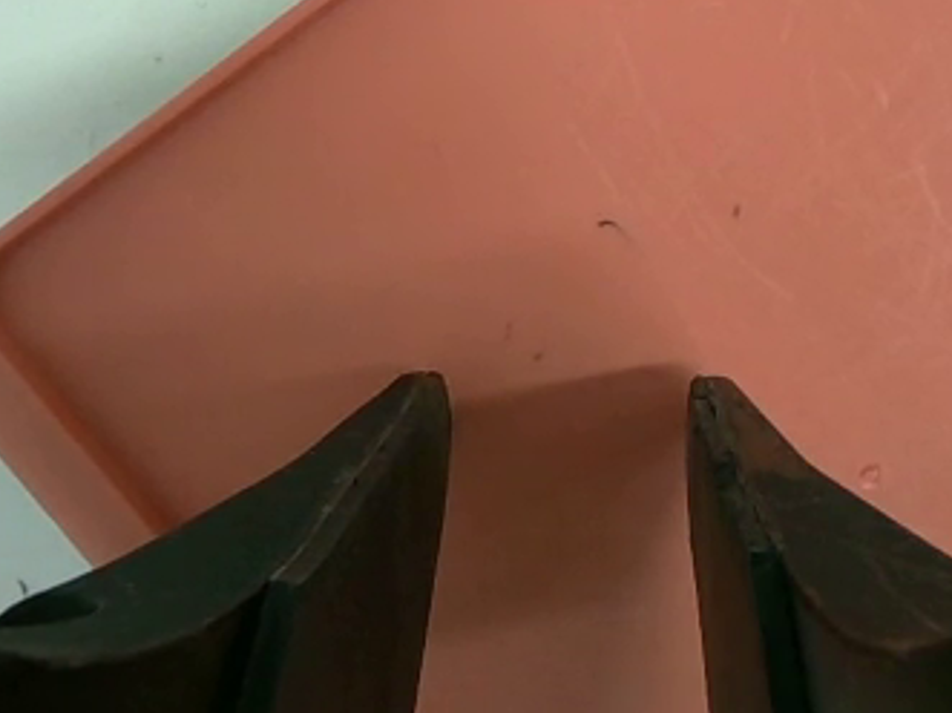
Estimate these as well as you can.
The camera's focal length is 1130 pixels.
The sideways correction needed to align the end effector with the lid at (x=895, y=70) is 5 centimeters right.
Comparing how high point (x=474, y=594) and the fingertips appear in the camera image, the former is lower.
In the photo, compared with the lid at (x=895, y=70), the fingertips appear lower.
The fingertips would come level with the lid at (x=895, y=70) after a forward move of 3 centimeters.
